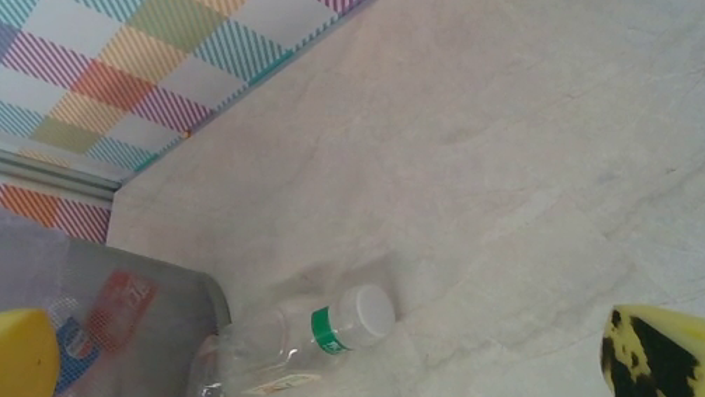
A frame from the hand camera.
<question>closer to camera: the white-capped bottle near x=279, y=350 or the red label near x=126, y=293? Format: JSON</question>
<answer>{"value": "white-capped bottle"}</answer>
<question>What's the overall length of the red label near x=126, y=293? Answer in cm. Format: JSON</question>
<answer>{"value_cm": 7.0}</answer>
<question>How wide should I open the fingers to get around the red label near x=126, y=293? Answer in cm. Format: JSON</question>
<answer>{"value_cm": 4.5}</answer>
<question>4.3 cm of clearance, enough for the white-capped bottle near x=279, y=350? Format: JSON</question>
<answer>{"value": false}</answer>
